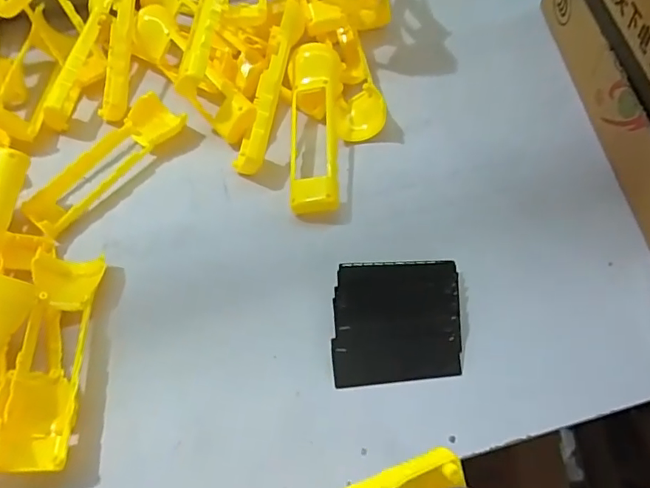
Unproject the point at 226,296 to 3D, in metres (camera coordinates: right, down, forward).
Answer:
(-0.080, 0.043, 0.409)

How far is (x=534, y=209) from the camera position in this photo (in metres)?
0.451

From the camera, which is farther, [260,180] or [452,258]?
[260,180]

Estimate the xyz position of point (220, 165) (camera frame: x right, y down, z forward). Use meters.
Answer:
(-0.098, -0.073, 0.475)

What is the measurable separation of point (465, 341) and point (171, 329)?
226 mm

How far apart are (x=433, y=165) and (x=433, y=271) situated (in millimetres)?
128

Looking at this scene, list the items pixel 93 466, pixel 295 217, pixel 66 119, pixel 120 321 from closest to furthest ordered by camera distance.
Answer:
pixel 93 466 → pixel 120 321 → pixel 295 217 → pixel 66 119

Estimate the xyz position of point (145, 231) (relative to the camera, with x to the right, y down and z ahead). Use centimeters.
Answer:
(-15.8, -1.1, 44.3)

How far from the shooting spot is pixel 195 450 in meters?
0.355

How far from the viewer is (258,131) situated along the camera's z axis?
0.440m

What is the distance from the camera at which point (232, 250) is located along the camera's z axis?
16.86 inches

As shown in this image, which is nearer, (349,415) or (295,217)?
(349,415)

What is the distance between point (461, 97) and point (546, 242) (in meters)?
0.176

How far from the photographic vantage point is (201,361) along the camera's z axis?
38.5 cm

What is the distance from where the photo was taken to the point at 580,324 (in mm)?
400

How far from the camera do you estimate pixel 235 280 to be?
415 millimetres

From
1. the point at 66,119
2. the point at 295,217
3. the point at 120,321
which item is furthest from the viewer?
the point at 66,119

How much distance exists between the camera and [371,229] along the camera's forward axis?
0.436m

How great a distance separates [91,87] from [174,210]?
18.6cm

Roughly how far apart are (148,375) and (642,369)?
0.362 meters

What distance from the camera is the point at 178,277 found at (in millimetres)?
415

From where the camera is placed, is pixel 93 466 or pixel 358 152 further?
pixel 358 152

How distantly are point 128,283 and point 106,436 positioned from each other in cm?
12.0
